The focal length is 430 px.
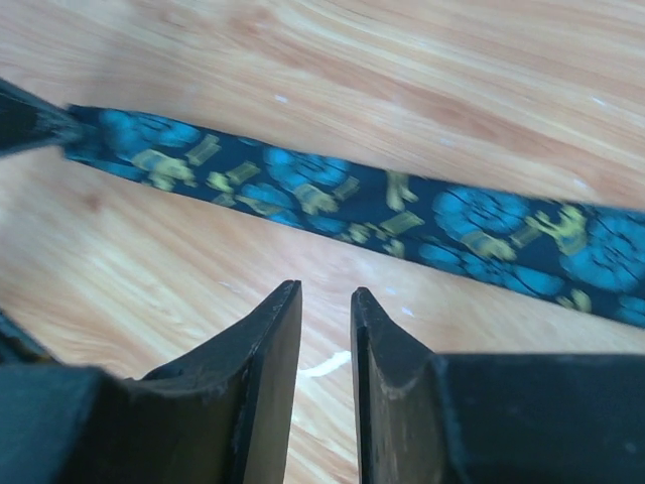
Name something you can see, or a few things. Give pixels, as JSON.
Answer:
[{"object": "tie", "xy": [484, 216]}]

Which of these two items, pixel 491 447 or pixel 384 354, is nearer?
pixel 491 447

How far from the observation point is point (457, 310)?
0.729 feet

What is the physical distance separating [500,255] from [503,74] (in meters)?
0.09

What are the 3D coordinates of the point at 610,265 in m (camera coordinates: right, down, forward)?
(0.134, 0.011, 0.193)

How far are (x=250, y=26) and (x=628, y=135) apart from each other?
225 millimetres

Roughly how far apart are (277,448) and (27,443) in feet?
0.27

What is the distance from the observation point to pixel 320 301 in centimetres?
25.1

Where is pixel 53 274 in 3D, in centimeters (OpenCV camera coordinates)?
(-20.1, 2.5, 33.1)

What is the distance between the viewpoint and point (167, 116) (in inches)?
11.74

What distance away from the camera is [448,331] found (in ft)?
0.73

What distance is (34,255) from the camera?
340 millimetres

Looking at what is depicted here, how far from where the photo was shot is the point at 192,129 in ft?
0.88

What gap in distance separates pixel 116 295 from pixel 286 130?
0.17m

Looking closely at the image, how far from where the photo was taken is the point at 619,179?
19.7 centimetres

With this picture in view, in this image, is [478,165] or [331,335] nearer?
[478,165]

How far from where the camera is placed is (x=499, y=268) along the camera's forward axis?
0.692 feet
